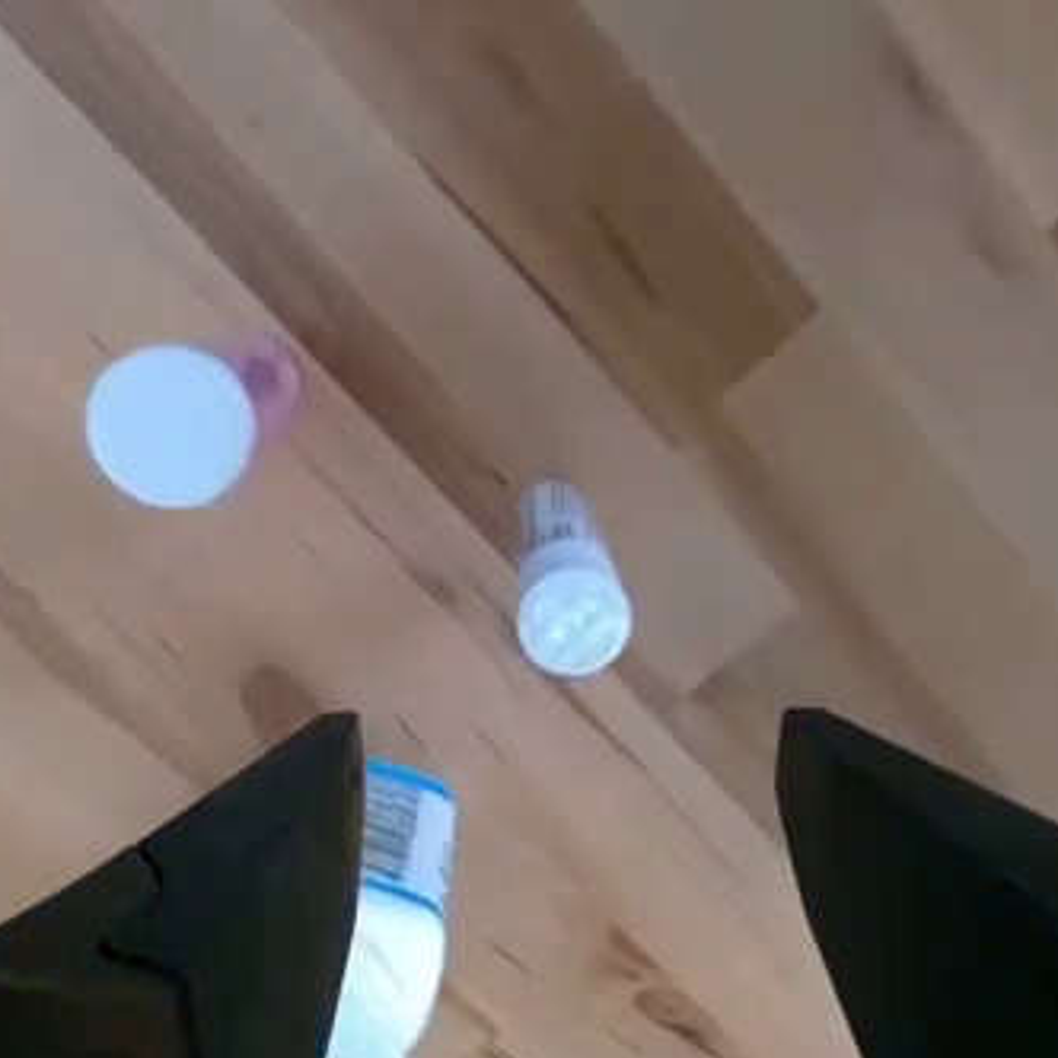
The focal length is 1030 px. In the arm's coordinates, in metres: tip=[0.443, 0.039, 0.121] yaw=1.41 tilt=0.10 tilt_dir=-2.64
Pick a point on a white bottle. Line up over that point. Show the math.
White bottle: at (572, 587)
Going straight down, the gripper lands at: (579, 592)
Error right in the image ≈ -0.001 m
Error up in the image ≈ 0.001 m
Image right, in the arm's axes = (cos(yaw), sin(yaw)) = (cos(1.41), sin(1.41)) = (0.160, 0.987)
Image up, in the arm's axes = (-sin(yaw), cos(yaw)) = (-0.987, 0.160)
Move = error right · image right + error up · image up = -0.001 · (0.160, 0.987) + 0.001 · (-0.987, 0.160) = (-0.001, -0.001) m
Target = tip + move = (0.443, 0.039) + (-0.001, -0.001) = (0.442, 0.038) m
Distance to move = √((-0.001)² + (-0.001)²) = 0.001 m
Lined up before the move (within 0.02 m)? 0.001 < 0.02, so yes
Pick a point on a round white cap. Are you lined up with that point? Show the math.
Round white cap: at (167, 403)
Going straight down, the gripper lands at: (579, 592)
Error right in the image ≈ -0.066 m
Error up in the image ≈ 0.029 m
Image right, in the arm's axes = (cos(yaw), sin(yaw)) = (cos(1.41), sin(1.41)) = (0.160, 0.987)
Image up, in the arm's axes = (-sin(yaw), cos(yaw)) = (-0.987, 0.160)
Move = error right · image right + error up · image up = -0.066 · (0.160, 0.987) + 0.029 · (-0.987, 0.160) = (-0.039, -0.061) m
Target = tip + move = (0.443, 0.039) + (-0.039, -0.061) = (0.404, -0.022) m
Distance to move = √((-0.039)² + (-0.061)²) = 0.072 m
Lined up (within 0.02 m)? 0.072 ≥ 0.02, so no
